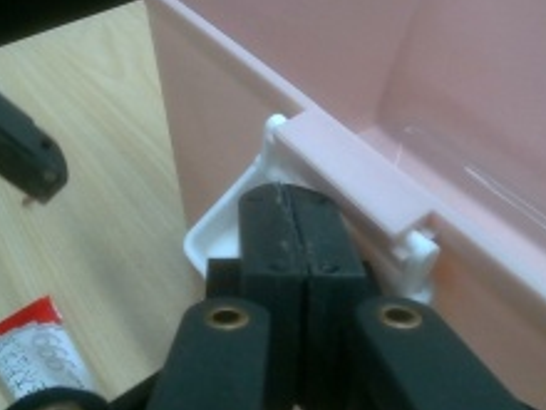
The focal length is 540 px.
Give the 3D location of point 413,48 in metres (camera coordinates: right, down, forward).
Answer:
(0.068, -0.077, 0.268)

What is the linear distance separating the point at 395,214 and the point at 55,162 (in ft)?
0.33

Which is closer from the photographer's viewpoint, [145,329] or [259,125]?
[259,125]

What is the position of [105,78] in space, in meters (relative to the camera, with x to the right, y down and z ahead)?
(-0.103, -0.077, 0.321)

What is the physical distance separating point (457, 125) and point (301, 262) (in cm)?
22.6

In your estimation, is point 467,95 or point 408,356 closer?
point 408,356

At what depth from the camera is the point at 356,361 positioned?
70mm

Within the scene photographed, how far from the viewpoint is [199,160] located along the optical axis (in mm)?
174

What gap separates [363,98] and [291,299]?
22.1 centimetres

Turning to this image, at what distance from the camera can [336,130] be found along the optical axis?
99 millimetres

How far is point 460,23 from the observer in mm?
250

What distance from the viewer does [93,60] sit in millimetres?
334

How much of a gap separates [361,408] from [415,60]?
23.0cm

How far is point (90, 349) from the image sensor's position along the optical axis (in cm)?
20.7

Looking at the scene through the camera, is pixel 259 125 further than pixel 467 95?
No

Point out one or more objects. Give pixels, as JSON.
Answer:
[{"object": "white latch", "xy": [234, 224]}]

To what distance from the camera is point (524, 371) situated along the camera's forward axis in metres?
0.08

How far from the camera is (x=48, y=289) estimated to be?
22.4 centimetres
